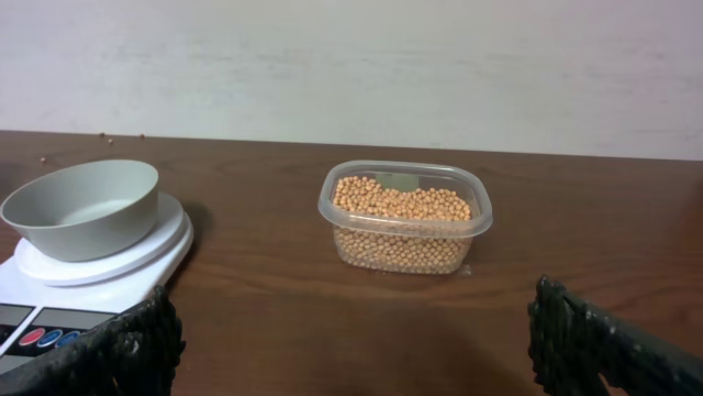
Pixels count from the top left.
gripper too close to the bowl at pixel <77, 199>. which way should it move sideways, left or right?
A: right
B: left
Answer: A: right
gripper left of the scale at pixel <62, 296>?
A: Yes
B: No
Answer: B: No
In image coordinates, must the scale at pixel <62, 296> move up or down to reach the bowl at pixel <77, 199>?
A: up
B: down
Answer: A: up
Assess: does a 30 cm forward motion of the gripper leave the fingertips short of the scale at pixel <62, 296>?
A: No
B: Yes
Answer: A: No
